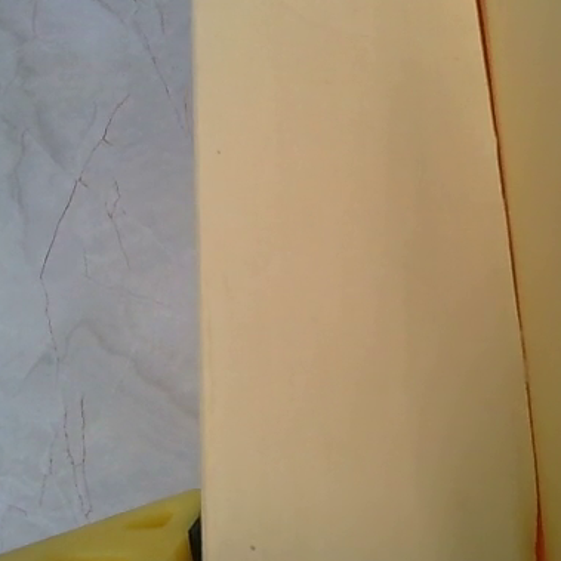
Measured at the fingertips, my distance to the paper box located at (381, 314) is 38 mm.
